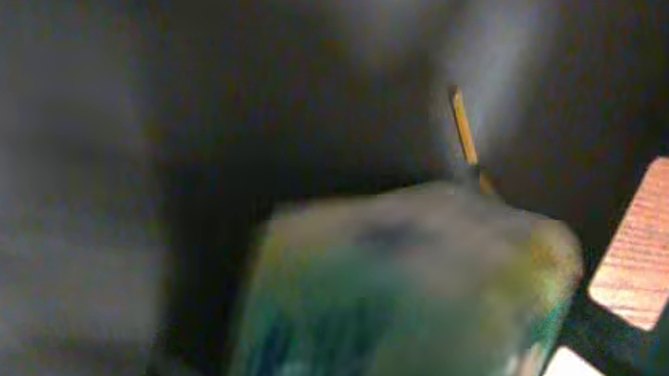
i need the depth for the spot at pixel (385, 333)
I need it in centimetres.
6.8 centimetres

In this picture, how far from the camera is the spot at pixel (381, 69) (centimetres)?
8.3 centimetres

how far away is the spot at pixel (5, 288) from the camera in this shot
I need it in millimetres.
76 millimetres

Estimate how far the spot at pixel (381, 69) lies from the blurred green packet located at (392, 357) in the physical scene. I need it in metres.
0.043 metres

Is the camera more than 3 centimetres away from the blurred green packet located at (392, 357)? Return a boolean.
True

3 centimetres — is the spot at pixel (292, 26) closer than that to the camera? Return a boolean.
False

